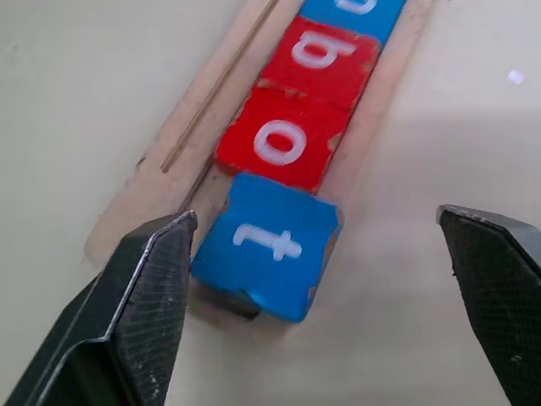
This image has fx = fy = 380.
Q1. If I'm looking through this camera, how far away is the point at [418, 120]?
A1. 12.9 cm

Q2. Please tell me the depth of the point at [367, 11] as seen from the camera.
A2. 13.3 cm

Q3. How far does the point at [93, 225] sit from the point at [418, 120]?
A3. 11.0 cm

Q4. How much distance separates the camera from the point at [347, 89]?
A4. 12.0 cm

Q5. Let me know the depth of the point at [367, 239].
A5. 11.3 cm

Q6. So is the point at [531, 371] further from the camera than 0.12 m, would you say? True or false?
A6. False

